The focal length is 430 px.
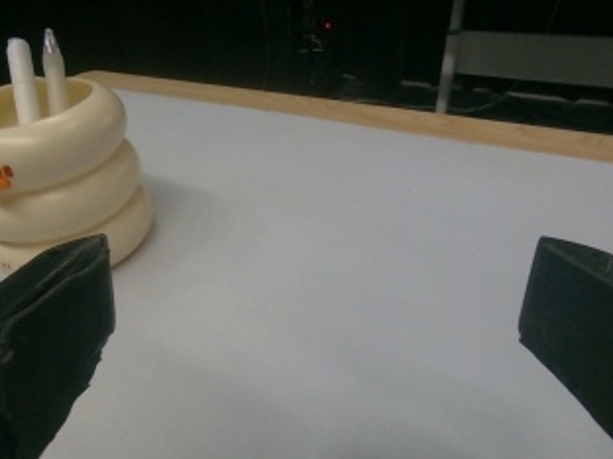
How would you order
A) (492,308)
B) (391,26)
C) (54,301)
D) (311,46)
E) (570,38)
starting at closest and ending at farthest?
1. (54,301)
2. (492,308)
3. (570,38)
4. (391,26)
5. (311,46)

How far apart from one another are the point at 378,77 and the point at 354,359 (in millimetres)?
1794

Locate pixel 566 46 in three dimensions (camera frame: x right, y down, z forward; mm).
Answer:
(826, -586, 1424)

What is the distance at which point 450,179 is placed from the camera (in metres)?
0.328

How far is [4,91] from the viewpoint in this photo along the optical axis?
0.244 m

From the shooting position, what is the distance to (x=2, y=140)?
0.189 metres

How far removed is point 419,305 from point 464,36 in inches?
61.75

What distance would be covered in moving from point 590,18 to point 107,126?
1.693 m

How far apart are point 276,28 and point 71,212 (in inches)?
60.36

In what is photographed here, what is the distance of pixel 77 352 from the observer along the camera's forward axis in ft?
0.224

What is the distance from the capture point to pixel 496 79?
1.603m

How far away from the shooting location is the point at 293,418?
181 mm

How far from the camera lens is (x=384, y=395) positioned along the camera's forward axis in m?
0.189

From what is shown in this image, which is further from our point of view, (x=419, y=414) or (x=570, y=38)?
(x=570, y=38)

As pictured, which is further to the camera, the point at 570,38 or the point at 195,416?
the point at 570,38

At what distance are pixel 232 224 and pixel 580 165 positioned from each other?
26.5 centimetres

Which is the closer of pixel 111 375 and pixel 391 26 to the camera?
pixel 111 375

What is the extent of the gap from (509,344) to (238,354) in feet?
0.424

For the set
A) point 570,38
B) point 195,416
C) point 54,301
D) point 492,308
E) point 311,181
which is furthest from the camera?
point 570,38

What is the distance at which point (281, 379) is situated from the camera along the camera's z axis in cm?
19.6

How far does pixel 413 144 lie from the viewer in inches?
14.81

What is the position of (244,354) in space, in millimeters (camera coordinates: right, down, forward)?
(-31, 61, 207)

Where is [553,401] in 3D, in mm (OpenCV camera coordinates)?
(103, 72, 186)
